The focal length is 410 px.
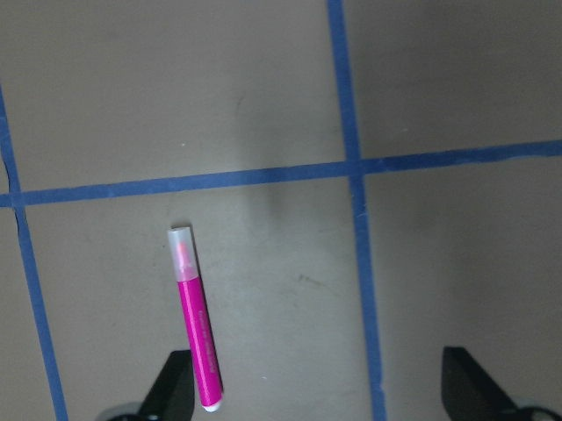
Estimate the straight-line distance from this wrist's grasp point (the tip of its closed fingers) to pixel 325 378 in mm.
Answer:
154

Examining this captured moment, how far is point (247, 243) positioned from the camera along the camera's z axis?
0.286m

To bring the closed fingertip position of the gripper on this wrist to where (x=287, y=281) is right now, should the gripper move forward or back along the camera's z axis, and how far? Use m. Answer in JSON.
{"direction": "forward", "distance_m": 0.129}

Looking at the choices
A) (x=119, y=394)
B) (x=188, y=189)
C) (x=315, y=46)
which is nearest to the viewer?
(x=315, y=46)

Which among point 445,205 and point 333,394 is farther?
point 333,394

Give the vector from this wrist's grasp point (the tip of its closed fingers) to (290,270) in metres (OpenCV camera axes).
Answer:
(-0.008, -0.016, 0.127)

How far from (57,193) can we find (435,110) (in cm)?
26.6

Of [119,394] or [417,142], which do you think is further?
[119,394]

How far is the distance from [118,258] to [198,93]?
0.131 meters

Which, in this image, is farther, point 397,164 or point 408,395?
point 408,395

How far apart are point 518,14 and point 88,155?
0.968 ft

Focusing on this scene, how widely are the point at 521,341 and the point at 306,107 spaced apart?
0.719ft

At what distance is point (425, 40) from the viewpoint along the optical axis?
25.6 centimetres

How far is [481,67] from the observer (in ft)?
0.839

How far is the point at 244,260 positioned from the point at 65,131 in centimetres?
15.4

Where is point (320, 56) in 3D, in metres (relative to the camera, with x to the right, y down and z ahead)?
(0.024, -0.100, 0.262)

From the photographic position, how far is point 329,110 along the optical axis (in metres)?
0.267

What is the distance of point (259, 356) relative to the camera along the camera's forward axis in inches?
11.81

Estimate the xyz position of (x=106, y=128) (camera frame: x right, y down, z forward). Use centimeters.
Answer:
(-12.2, -5.8, 28.1)

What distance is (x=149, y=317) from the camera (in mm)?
301

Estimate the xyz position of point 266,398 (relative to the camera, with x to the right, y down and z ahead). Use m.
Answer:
(-0.013, 0.140, 0.305)

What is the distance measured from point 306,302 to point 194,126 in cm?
14.5

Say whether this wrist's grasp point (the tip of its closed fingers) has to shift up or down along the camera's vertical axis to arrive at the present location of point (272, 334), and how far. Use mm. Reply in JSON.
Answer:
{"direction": "down", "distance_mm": 32}

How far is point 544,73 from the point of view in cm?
25.3

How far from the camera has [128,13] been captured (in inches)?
10.53

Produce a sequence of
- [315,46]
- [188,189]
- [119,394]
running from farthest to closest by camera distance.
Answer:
[119,394], [188,189], [315,46]

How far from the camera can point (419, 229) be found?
0.275 m
